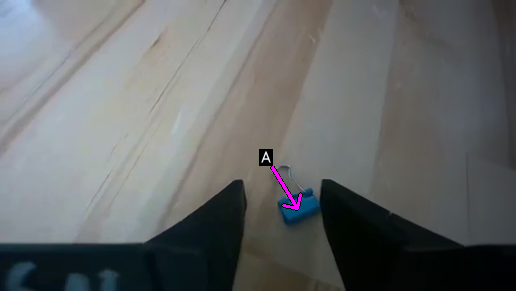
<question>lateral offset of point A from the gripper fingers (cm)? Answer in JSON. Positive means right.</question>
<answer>{"right_cm": 0.4}</answer>
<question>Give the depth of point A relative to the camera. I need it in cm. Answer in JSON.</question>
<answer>{"result_cm": 9.4}</answer>
